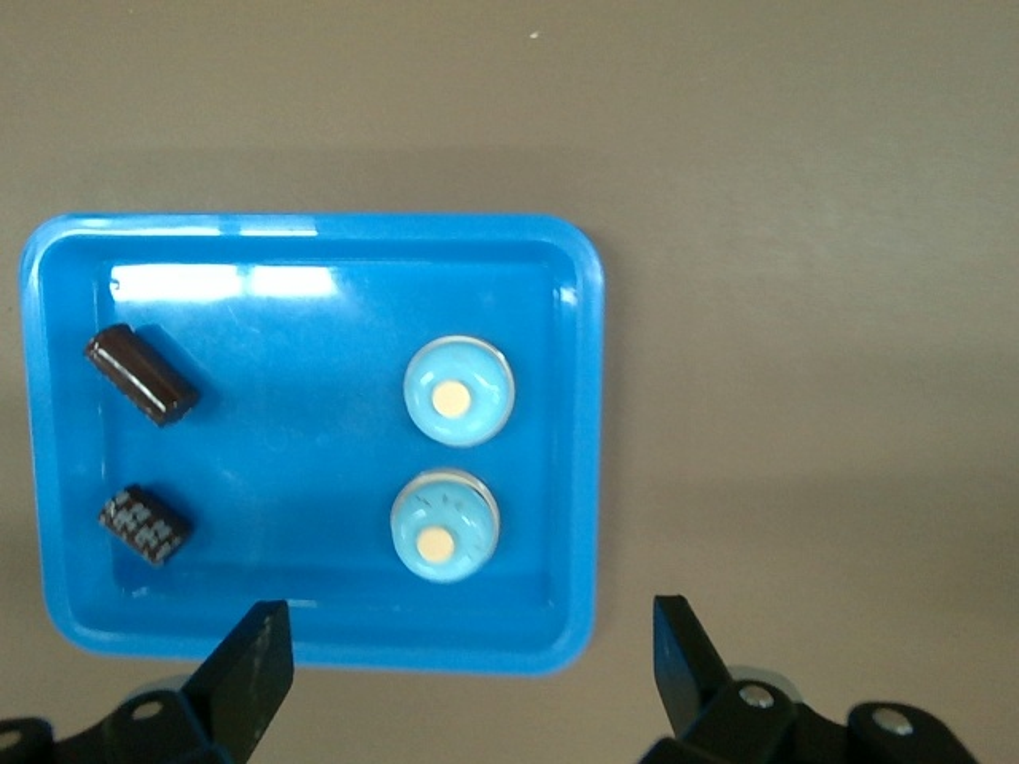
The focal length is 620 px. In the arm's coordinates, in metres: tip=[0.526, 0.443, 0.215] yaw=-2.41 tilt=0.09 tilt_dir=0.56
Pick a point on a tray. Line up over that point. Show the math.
Tray: at (580, 398)
Going straight down, the gripper lands at: (522, 448)
Offset right in the image: about 0.034 m
Offset up in the image: about 0.033 m
Image right, in the arm's axes = (cos(yaw), sin(yaw)) = (cos(-2.41), sin(-2.41)) = (-0.744, -0.668)
Image up, in the arm's axes = (-sin(yaw), cos(yaw)) = (0.668, -0.744)
Move = offset right * image right + offset up * image up = 0.034 * (-0.744, -0.668) + 0.033 * (0.668, -0.744) = (-0.003, -0.047) m
Target = tip + move = (0.526, 0.443) + (-0.003, -0.047) = (0.523, 0.396) m
Length of the move = sqrt((-0.003)^2 + (-0.047)^2) = 0.047 m
Lined up to begin with (within 0.02 m)? 0.047 >= 0.02, so no
